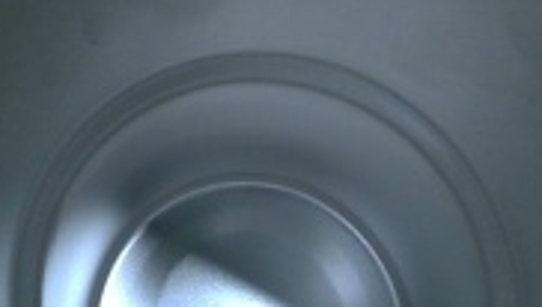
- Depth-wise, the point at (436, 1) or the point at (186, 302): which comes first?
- Between the point at (436, 1) and the point at (186, 302), the lens is nearest to the point at (436, 1).
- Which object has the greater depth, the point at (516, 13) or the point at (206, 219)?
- Measured from the camera, the farther of the point at (516, 13) and the point at (206, 219) is the point at (206, 219).
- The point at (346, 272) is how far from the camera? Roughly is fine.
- The point at (346, 272) sits 102 mm from the camera.
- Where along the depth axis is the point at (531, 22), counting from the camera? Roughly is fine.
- The point at (531, 22) is at a depth of 69 mm.
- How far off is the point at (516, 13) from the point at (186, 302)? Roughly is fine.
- The point at (186, 302) and the point at (516, 13) sit about 63 mm from each other.
